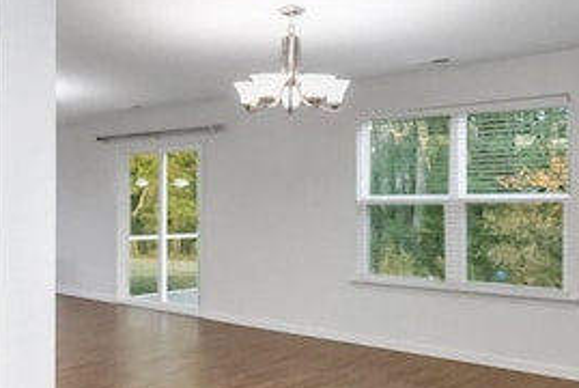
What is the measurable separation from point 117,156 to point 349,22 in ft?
15.6

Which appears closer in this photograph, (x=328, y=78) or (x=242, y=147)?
(x=328, y=78)

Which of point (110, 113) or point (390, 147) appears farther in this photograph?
point (110, 113)

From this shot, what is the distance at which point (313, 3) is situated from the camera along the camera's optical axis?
148 inches

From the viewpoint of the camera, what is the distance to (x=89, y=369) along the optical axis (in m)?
4.75

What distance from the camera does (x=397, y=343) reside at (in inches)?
231

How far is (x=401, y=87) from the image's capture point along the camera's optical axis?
593 centimetres

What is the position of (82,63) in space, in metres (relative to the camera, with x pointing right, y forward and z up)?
(-1.73, 5.20, 1.08)

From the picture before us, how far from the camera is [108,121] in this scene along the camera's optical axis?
821 cm

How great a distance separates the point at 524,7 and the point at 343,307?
321cm

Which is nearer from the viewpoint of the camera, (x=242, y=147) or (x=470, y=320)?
(x=470, y=320)

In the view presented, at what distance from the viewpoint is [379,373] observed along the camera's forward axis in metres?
5.00

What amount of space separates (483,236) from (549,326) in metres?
0.86

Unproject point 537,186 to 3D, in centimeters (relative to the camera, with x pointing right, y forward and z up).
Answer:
(192, 534, 6)

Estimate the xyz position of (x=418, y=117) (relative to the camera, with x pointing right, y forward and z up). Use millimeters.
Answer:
(1110, 5872, 672)

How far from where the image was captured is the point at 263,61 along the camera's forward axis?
5276mm

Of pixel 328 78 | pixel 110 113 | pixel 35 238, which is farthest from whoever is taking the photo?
pixel 110 113

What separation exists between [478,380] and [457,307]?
2.58 feet

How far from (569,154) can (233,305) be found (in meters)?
3.59

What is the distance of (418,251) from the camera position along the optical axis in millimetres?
5886

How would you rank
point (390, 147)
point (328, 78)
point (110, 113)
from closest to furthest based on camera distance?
point (328, 78), point (390, 147), point (110, 113)

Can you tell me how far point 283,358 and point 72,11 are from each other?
319cm

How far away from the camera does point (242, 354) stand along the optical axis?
548 cm
